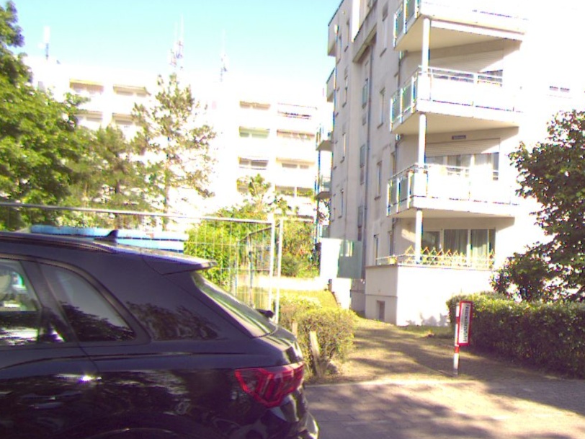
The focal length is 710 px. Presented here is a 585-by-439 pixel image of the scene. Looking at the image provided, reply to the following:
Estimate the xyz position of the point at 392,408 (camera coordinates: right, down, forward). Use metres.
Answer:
(1.02, 1.86, 7.11)

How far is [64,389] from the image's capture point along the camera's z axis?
2824mm

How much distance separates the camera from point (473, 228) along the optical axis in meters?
23.1

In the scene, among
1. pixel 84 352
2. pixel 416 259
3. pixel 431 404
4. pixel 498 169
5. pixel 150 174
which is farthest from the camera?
pixel 150 174

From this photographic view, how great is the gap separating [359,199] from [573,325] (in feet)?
78.7

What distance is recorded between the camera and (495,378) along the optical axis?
8980 millimetres

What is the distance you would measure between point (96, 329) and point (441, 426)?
4.31 meters

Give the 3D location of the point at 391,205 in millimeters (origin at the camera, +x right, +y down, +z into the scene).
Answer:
(3215, -461, 22843)

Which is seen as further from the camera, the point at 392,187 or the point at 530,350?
the point at 392,187

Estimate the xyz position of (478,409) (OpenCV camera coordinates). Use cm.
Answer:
(193, 190, 710)

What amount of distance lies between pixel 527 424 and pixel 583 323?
363 cm

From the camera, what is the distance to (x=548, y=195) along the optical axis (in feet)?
39.8

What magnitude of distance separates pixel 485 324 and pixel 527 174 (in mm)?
2709

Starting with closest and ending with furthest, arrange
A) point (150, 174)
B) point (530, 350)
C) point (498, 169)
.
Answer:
1. point (530, 350)
2. point (498, 169)
3. point (150, 174)

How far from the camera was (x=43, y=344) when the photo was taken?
2931 millimetres

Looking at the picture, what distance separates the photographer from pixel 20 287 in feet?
10.2

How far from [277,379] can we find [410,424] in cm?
355

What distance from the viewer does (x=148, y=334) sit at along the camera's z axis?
3.11 metres

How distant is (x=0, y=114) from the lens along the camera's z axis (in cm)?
2257

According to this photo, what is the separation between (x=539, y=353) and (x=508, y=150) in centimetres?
397

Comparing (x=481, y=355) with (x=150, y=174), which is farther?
(x=150, y=174)

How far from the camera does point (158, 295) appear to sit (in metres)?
3.00

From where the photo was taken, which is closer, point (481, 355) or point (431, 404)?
point (431, 404)
